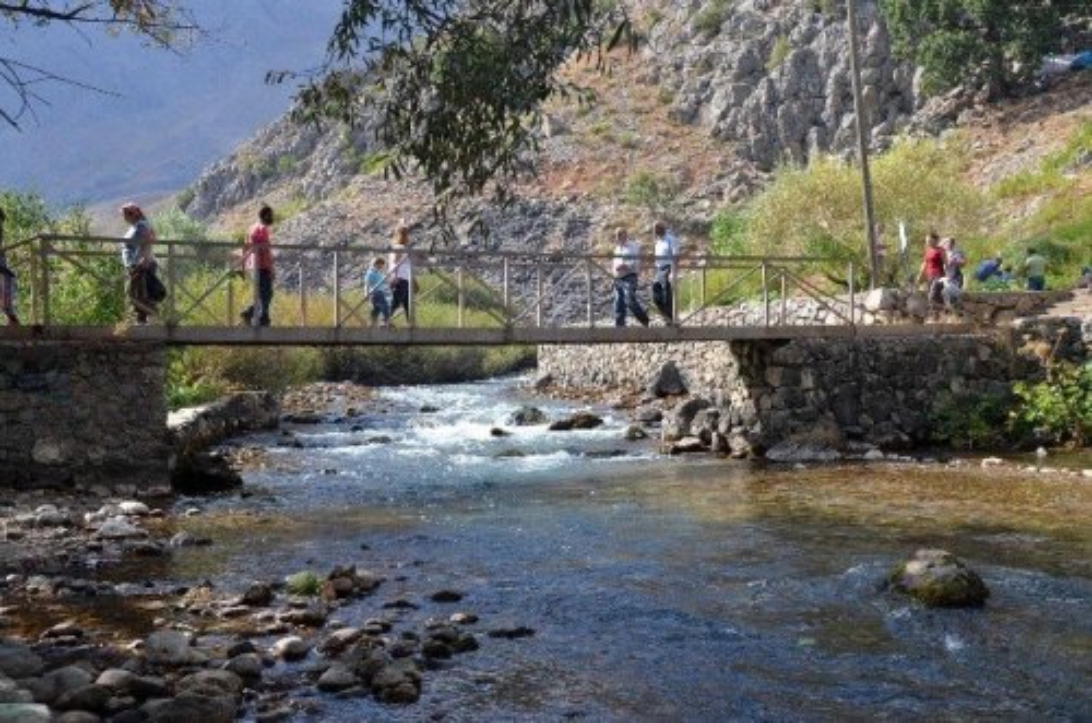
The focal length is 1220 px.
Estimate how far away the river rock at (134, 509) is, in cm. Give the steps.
Edge pixels: (118, 509), (151, 509)
Actual size ≈ 36.4 cm
Size in the image = 151 - 118 = 33 px
Distance from the camera = focal length · actual size / size in the image = 1220 · 36.4 / 33 = 1345.7 cm
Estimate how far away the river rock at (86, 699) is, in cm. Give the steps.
Edge pixels: (60, 696), (110, 698)
Actual size ≈ 26.4 cm
Size in the image = √((110 - 60)² + (698 - 696)²) = 50 px
Distance from the camera = focal length · actual size / size in the image = 1220 · 26.4 / 50 = 644.2 cm
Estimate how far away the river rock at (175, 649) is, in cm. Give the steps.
Edge pixels: (144, 653), (205, 654)
Actual size ≈ 37.2 cm
Size in the image = √((205 - 144)² + (654 - 653)²) = 61 px
Distance from the camera = focal length · actual size / size in the image = 1220 · 37.2 / 61 = 744.0 cm
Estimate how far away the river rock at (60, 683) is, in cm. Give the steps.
Edge pixels: (34, 694), (89, 670)
Actual size ≈ 32.6 cm
Size in the image = √((89 - 34)² + (694 - 670)²) = 60 px
Distance from the camera = focal length · actual size / size in the image = 1220 · 32.6 / 60 = 662.9 cm
